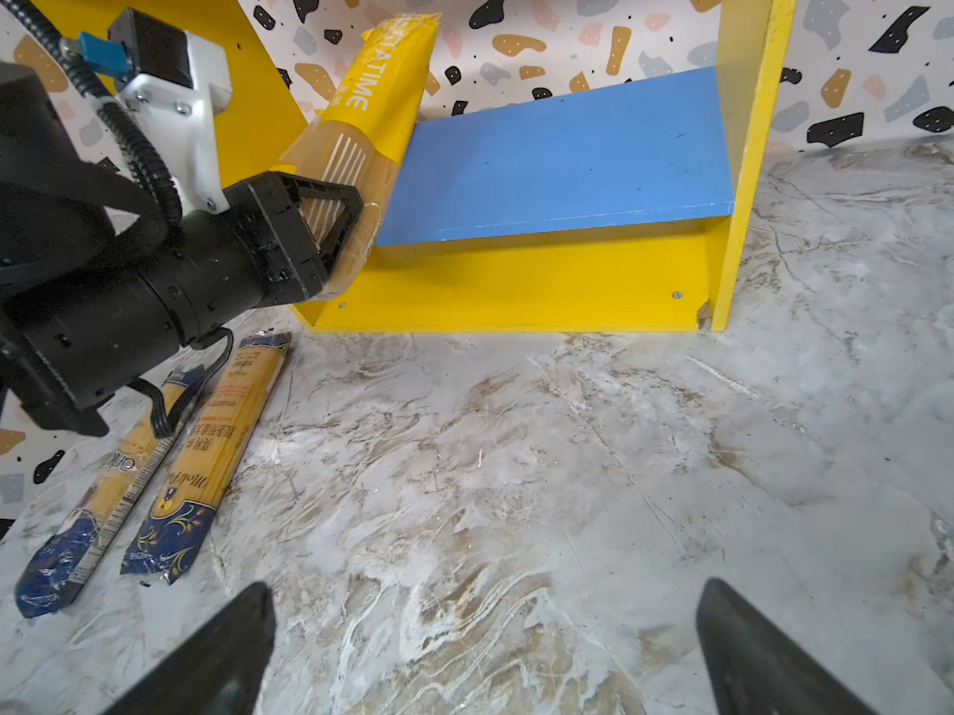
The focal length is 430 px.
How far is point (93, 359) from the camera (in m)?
0.18
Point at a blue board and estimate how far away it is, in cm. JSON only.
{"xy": [605, 157], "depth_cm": 39.0}
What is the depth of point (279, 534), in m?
0.43
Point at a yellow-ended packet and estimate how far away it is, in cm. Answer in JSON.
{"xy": [173, 530], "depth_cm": 44.0}
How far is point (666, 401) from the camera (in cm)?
39.7
